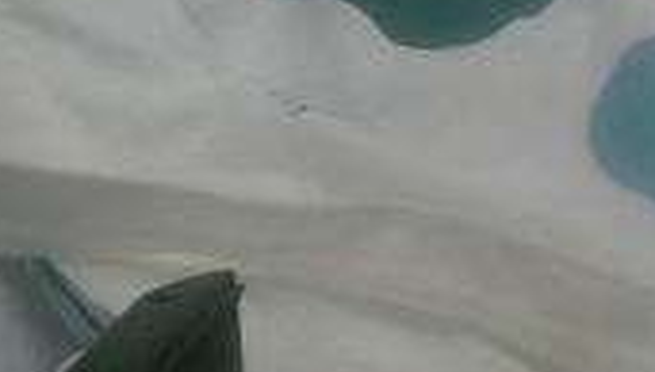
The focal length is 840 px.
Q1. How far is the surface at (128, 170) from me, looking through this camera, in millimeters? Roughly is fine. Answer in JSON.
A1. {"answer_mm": 219}

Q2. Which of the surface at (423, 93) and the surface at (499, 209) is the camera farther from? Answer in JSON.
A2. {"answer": "surface at (423, 93)"}

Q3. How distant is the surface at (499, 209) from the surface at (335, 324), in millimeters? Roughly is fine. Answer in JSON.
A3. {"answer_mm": 48}

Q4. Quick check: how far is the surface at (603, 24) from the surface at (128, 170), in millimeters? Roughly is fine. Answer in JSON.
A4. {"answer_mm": 135}

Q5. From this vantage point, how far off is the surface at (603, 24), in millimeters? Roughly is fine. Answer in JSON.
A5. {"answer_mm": 233}

